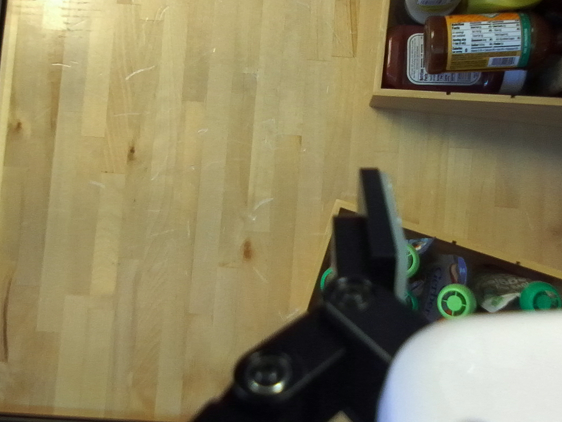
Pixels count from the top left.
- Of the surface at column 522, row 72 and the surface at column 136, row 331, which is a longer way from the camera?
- The surface at column 136, row 331
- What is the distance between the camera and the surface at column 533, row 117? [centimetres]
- 57.9 centimetres
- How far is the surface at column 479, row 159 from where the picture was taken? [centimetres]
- 62.4 centimetres
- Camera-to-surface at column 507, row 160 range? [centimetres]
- 62.1 centimetres
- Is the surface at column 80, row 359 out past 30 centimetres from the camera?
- Yes
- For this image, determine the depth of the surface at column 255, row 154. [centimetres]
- 64.3 centimetres
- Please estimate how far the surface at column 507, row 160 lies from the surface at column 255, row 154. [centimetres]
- 28.8 centimetres
